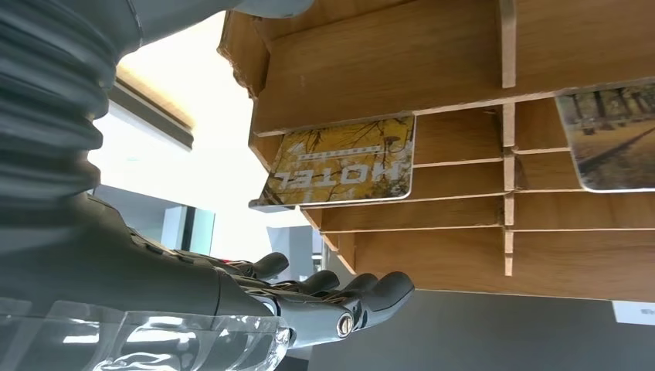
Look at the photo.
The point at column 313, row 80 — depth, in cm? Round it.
15
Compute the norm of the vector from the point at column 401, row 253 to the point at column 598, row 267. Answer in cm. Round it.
11
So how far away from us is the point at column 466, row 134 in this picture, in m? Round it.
0.14
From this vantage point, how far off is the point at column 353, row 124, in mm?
135
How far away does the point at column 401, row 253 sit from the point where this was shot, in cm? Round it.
24
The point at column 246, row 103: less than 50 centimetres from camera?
Yes.
